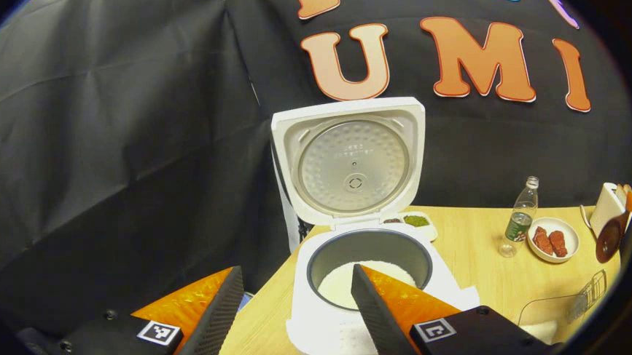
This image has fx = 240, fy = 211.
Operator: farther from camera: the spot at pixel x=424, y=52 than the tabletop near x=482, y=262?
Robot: Yes
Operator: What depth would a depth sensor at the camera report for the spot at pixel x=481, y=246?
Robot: Approx. 47.2 cm
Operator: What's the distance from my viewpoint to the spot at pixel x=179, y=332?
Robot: Approx. 5.8 cm
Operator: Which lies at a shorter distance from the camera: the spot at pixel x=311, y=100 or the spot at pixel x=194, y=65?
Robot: The spot at pixel x=194, y=65
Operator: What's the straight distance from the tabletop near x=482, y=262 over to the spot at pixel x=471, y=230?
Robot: Approx. 14.5 cm
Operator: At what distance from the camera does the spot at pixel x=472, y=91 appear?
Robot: Approx. 57.2 cm
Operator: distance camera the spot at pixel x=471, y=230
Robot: Approx. 54.4 cm
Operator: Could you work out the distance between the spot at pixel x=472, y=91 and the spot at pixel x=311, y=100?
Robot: Approx. 63.6 cm
